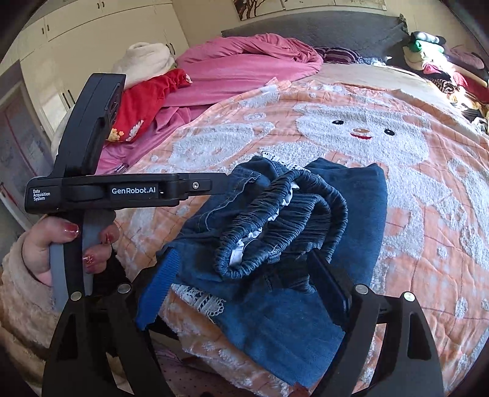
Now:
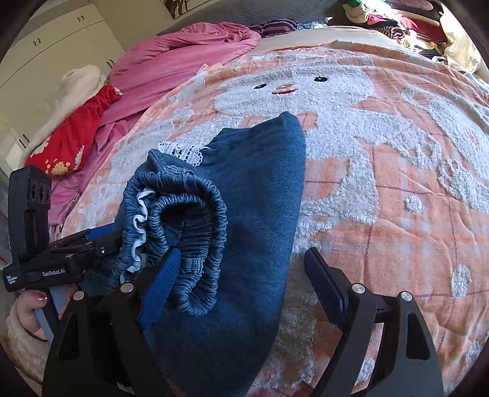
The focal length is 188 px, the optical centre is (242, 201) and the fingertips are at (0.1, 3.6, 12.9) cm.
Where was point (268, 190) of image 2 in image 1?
[364, 222]
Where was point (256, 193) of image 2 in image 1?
[354, 223]
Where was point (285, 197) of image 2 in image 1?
[377, 230]
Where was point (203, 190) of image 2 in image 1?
[337, 204]
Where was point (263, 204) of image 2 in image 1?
[360, 232]
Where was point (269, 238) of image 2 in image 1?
[365, 255]
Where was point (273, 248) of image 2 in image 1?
[367, 263]
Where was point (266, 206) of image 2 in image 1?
[363, 234]
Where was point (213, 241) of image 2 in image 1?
[323, 244]
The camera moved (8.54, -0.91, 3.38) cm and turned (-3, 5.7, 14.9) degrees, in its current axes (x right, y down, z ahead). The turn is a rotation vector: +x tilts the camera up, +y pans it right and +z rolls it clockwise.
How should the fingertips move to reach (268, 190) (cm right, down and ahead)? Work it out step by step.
Same point in image 1: (364, 222)
Lens distortion: too large to triangulate
Depth ≈ 13.0 cm
Right of the camera = (x - centre x) · depth / focal length = (268 - 242) · 13.0 / 188 = 1.8 cm
Down from the camera = (y - centre y) · depth / focal length = (190 - 201) · 13.0 / 188 = -0.8 cm
Offset = (right, down, depth) - fingertips = (1.8, -0.8, 13.0) - (0.1, 3.6, 12.9) = (1.7, -4.4, 0.1) cm
Between the fingers? no
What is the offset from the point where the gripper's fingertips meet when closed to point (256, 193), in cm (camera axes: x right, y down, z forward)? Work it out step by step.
Same point in image 1: (354, 223)
Lens distortion: too large to triangulate
Depth ≈ 13.2 cm
Right of the camera = (x - centre x) · depth / focal length = (256 - 242) · 13.2 / 188 = 1.0 cm
Down from the camera = (y - centre y) · depth / focal length = (193 - 201) · 13.2 / 188 = -0.6 cm
Offset = (right, down, depth) - fingertips = (1.0, -0.6, 13.2) - (0.1, 3.6, 12.9) = (0.9, -4.2, 0.3) cm
Between the fingers? no
